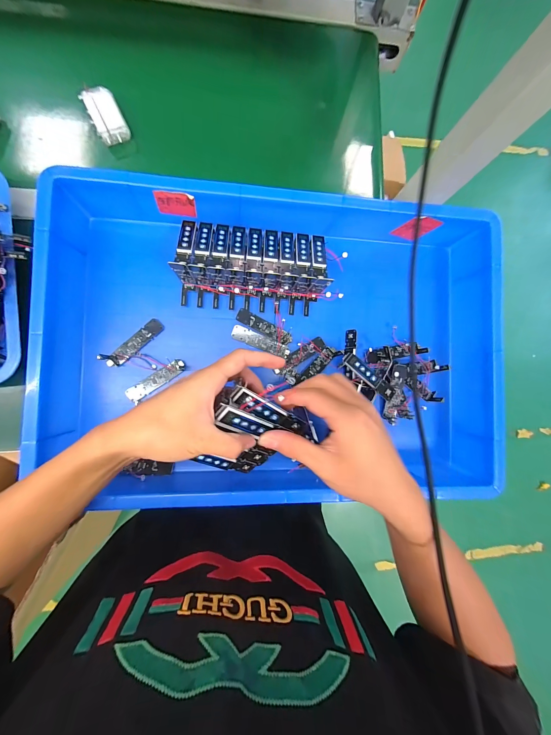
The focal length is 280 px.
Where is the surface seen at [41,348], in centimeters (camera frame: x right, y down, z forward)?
(-24.5, -2.0, 29.0)

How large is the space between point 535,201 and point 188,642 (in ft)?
7.547

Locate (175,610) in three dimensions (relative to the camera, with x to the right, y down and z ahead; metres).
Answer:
(-0.081, 0.196, 0.223)

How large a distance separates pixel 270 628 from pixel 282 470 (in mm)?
159

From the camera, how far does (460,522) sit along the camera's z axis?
1.780 metres

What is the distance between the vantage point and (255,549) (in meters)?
0.359

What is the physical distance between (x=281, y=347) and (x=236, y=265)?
0.391 feet

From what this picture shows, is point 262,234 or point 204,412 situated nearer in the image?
point 204,412

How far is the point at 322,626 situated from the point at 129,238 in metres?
0.502

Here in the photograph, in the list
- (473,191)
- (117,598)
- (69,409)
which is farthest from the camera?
(473,191)

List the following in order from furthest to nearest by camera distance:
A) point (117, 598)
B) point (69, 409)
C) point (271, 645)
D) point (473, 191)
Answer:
point (473, 191), point (69, 409), point (117, 598), point (271, 645)

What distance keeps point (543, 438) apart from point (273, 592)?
1752mm

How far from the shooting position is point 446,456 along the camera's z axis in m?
0.408

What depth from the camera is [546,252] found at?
152.7 cm

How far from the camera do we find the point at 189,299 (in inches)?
14.47

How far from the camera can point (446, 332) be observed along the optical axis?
0.414 m

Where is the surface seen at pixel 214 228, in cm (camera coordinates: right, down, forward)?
(-7.6, -17.2, 34.5)

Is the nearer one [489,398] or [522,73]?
[522,73]

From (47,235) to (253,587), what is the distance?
0.413m

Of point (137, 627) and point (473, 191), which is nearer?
point (137, 627)

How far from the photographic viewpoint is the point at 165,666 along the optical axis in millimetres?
182

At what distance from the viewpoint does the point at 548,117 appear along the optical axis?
152.5cm

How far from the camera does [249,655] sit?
0.653ft
